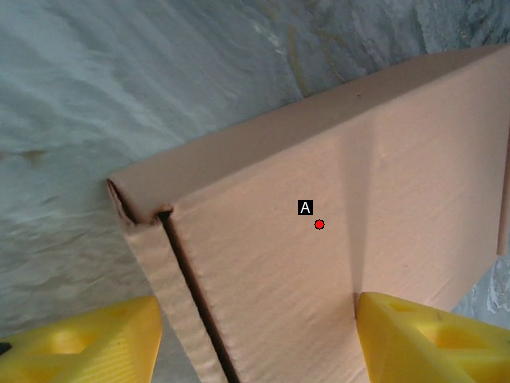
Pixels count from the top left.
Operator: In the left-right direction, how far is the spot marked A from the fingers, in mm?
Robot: right 15 mm
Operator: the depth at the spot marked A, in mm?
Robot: approximately 82 mm
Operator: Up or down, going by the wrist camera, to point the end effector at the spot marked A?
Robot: up
